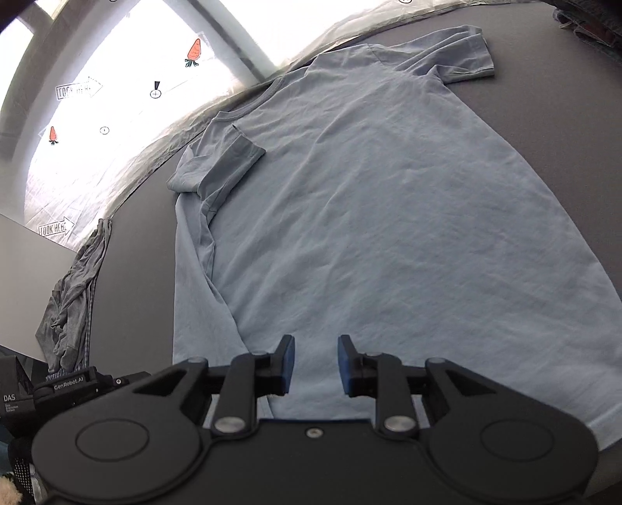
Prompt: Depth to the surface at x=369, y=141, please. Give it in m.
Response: 0.295 m

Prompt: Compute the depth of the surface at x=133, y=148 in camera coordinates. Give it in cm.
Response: 62.1 cm

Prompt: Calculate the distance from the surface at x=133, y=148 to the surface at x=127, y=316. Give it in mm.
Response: 490 mm

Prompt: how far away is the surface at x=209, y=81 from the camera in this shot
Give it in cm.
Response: 50.8 cm

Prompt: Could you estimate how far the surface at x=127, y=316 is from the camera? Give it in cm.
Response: 41.1 cm

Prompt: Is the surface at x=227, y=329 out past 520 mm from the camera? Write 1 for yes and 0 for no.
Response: 0

